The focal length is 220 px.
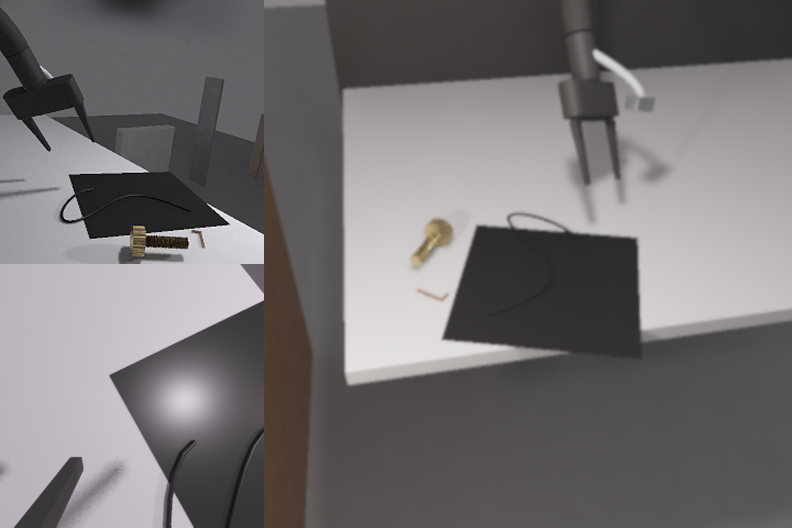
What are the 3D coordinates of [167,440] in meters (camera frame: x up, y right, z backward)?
(-0.044, 0.036, -0.222)

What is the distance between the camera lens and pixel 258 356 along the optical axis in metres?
0.258

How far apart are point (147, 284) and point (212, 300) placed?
79 mm

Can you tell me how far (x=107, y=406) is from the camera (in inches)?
8.40

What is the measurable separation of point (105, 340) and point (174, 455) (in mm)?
132

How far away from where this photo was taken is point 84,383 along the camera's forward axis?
21.1 centimetres

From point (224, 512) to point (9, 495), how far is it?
201mm

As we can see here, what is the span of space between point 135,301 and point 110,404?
10.7 cm

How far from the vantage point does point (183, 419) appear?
0.228 metres

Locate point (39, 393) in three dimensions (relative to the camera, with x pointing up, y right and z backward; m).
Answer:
(0.002, -0.076, -0.203)

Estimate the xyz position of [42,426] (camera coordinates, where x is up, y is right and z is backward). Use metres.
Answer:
(-0.025, -0.073, -0.201)

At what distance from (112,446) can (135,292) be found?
155 millimetres

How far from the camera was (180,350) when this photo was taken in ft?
0.771

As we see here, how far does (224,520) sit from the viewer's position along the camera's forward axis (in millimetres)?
226

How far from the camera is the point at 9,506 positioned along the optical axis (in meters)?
0.190

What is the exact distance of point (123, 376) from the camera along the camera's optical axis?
21.9 centimetres

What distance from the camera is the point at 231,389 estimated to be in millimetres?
244
